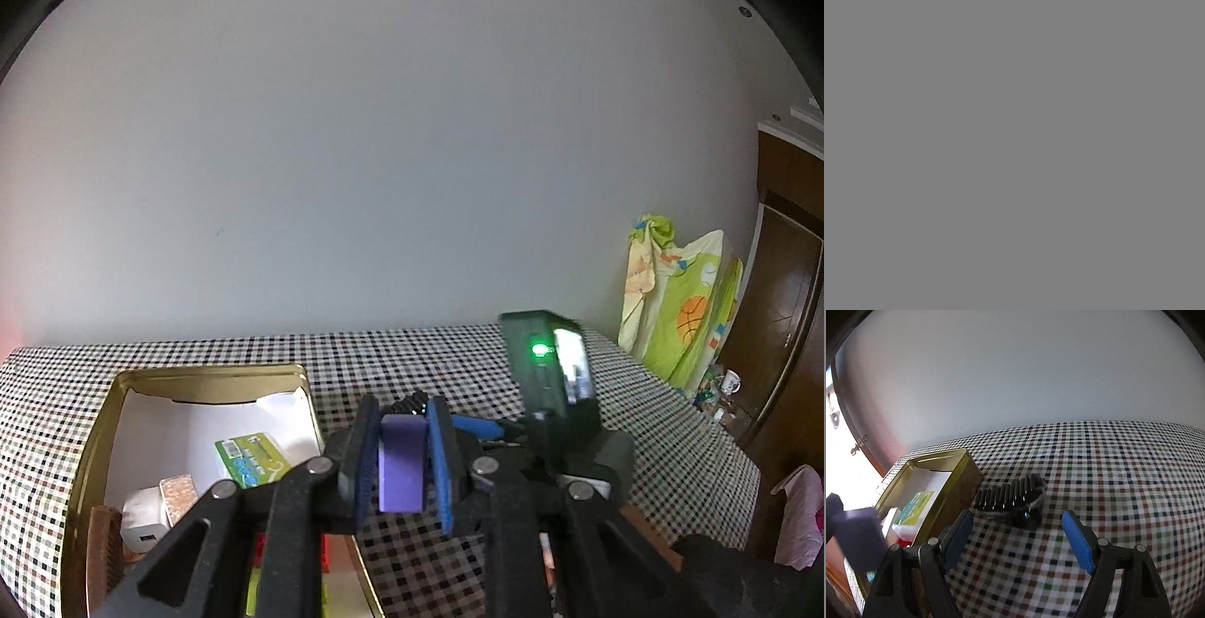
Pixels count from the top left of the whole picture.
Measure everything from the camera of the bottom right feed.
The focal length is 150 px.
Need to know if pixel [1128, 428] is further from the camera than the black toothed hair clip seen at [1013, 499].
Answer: yep
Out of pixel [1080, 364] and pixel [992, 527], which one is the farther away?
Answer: pixel [1080, 364]
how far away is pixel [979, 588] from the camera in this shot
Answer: 0.102m
